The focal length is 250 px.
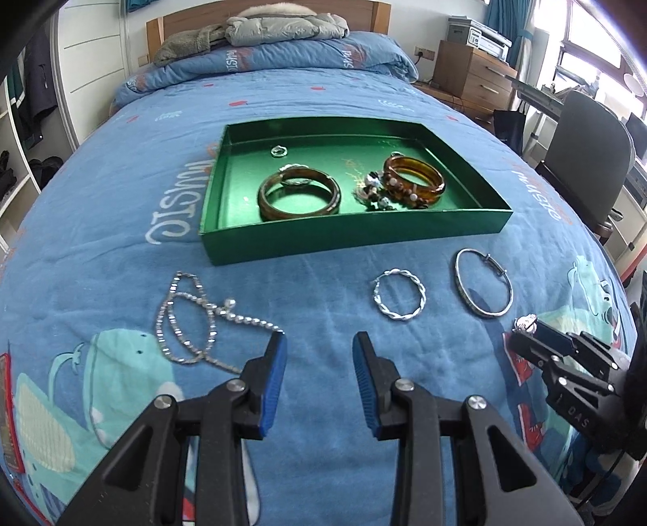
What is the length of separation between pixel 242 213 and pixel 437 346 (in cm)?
19.4

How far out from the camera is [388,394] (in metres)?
0.072

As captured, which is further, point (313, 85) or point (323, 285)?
point (313, 85)

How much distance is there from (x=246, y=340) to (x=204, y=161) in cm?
24.5

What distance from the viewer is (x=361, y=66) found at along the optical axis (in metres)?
0.896

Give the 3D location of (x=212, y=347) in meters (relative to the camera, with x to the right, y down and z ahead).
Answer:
(-0.071, 0.049, 0.147)

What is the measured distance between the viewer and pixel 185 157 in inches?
11.11

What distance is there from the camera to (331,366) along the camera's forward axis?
145 mm

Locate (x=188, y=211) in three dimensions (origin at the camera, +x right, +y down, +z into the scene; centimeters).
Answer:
(-12.9, -6.0, 21.3)

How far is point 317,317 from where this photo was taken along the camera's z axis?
0.533 ft

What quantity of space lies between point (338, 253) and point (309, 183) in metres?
0.096

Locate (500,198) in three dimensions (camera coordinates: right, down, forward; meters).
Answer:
(0.203, -0.083, 0.216)

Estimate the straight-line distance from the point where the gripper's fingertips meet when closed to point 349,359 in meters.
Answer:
0.032

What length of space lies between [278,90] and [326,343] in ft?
2.191

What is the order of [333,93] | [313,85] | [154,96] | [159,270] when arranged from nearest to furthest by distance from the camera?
[159,270]
[333,93]
[313,85]
[154,96]

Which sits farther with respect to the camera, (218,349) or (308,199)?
(308,199)

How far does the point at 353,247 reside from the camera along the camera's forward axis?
7.72 inches

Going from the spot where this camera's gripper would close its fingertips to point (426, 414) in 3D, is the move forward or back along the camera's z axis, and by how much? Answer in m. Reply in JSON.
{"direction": "back", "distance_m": 0.069}

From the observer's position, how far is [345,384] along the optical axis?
139 mm

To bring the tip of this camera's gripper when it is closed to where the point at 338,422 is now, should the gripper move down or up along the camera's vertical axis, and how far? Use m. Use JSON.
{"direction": "down", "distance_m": 0.053}

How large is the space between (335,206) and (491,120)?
1954 mm

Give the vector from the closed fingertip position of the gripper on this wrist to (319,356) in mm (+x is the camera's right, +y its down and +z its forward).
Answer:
(0, 17, 18)

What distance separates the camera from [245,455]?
0.112 metres

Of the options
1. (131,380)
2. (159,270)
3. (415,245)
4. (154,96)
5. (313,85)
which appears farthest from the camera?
(154,96)

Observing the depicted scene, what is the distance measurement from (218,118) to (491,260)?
0.487m

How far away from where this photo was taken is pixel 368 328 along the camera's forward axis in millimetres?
159

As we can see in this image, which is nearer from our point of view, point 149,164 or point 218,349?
point 218,349
